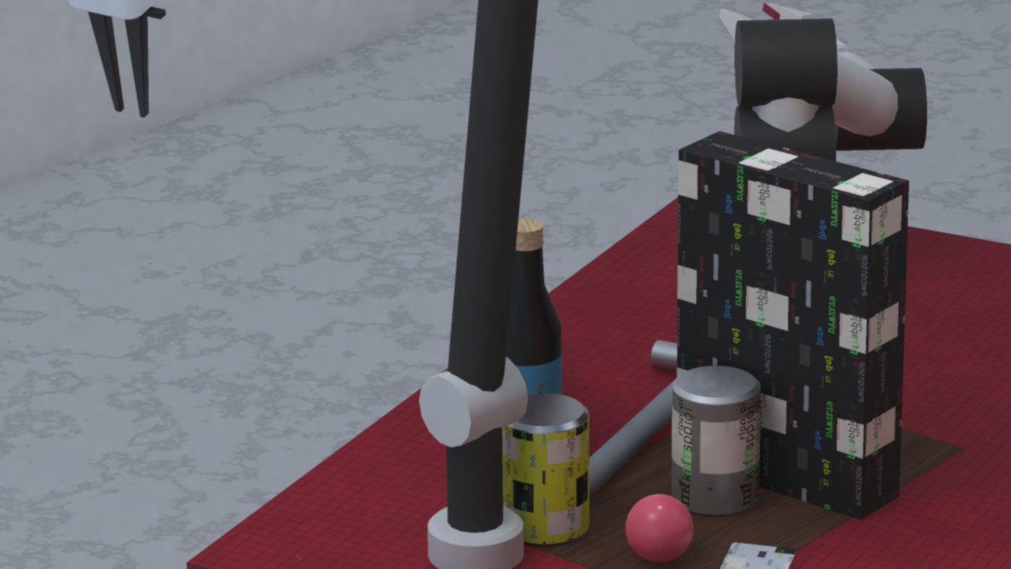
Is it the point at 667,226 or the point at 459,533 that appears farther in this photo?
the point at 667,226

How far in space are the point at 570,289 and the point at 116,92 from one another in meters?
0.572

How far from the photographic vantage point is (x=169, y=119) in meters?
6.691

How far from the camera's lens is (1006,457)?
10.925 ft

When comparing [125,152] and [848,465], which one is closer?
[848,465]

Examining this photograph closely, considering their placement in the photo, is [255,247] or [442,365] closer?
[442,365]

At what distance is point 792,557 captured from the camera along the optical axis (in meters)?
3.153

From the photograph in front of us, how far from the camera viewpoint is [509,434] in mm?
3148

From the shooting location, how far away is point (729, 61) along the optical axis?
22.825 ft

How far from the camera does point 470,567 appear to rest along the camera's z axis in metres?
3.119

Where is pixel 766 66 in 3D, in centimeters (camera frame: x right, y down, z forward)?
(23.9, -20.0, 351.4)

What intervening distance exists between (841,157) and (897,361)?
10.859ft

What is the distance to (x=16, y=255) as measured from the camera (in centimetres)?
612.0

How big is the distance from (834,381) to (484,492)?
1.027 feet

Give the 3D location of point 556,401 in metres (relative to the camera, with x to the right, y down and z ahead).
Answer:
(0.042, 0.097, 3.180)

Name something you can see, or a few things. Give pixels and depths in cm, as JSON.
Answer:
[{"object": "can", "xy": [549, 469], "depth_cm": 314.6}]

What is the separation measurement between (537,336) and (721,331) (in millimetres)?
158

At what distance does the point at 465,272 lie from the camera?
303.2 centimetres
